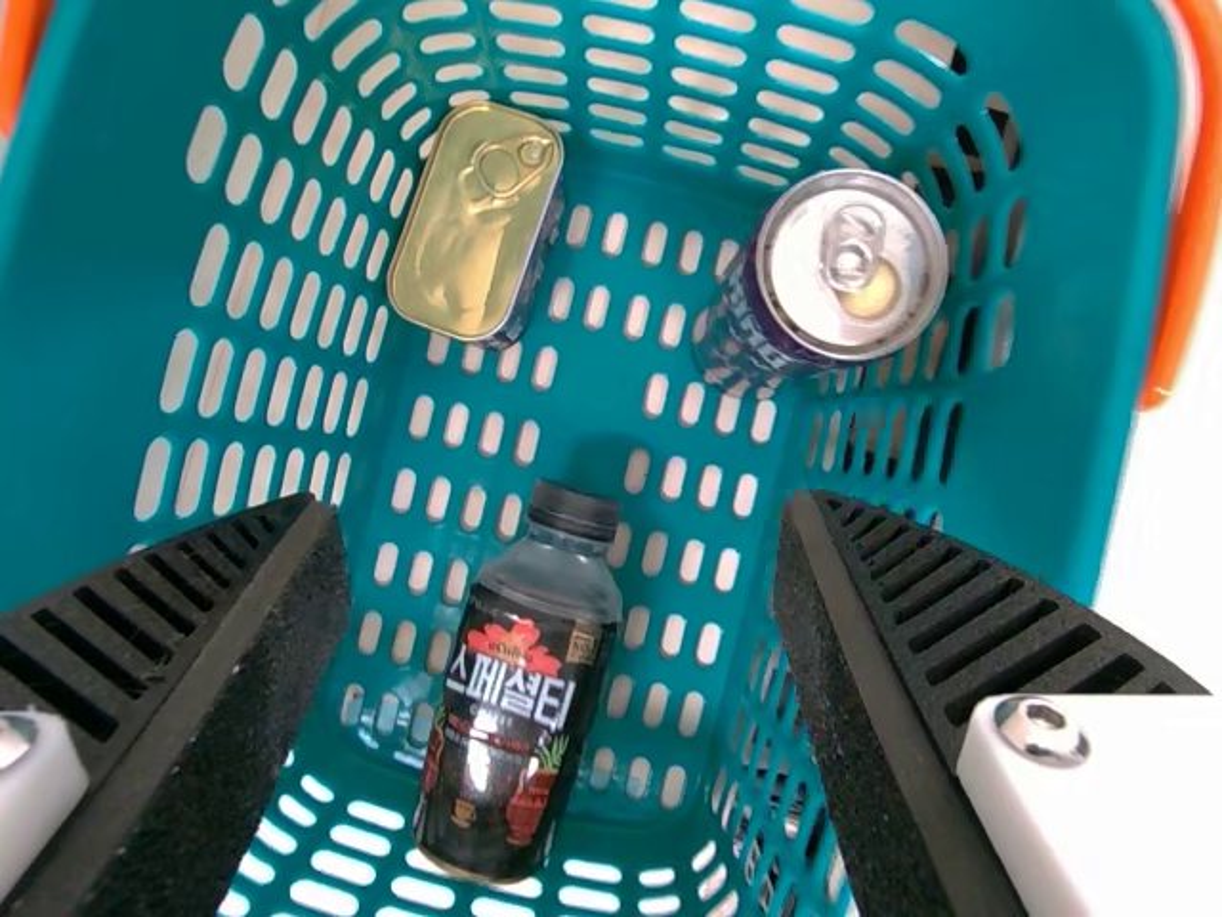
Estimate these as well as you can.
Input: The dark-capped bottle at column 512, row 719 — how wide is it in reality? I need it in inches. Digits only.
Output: 2.5
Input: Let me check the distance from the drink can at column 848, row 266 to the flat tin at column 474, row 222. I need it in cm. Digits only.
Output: 17.1
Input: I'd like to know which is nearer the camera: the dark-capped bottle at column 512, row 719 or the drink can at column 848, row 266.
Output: drink can
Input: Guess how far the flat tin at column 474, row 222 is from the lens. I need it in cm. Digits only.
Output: 32.0
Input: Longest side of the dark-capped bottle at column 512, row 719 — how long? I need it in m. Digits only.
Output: 0.162
